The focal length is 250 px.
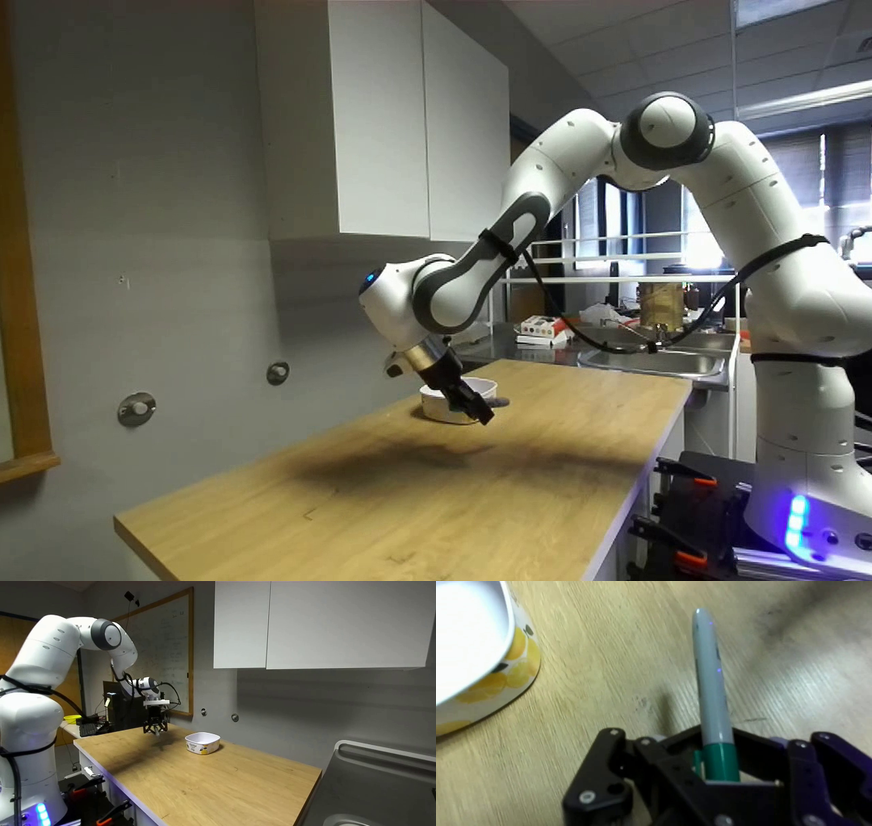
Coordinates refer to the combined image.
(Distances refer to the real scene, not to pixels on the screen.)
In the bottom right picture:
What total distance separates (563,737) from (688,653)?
5.85 inches

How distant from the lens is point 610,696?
247 millimetres

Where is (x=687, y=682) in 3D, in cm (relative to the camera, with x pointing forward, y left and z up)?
(25.1, -3.2, 2.1)

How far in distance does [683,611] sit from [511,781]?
0.24m

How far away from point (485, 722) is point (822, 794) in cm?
27.0

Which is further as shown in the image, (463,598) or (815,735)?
(463,598)

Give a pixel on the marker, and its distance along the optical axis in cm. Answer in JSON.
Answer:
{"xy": [712, 679], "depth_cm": 14.6}

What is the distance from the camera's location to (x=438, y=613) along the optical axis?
0.27m

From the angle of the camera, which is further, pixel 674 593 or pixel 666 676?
pixel 674 593

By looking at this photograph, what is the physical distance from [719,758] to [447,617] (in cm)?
32.0

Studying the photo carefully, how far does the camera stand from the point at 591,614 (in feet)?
0.89

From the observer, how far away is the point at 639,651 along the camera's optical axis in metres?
0.26

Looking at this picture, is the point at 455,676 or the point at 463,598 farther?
the point at 463,598

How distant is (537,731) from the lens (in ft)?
0.78

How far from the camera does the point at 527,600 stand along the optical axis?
0.908 feet

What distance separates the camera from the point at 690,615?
270 millimetres

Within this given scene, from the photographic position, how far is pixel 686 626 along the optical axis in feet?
0.88

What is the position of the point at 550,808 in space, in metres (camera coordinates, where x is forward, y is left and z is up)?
(0.220, 0.093, -0.092)
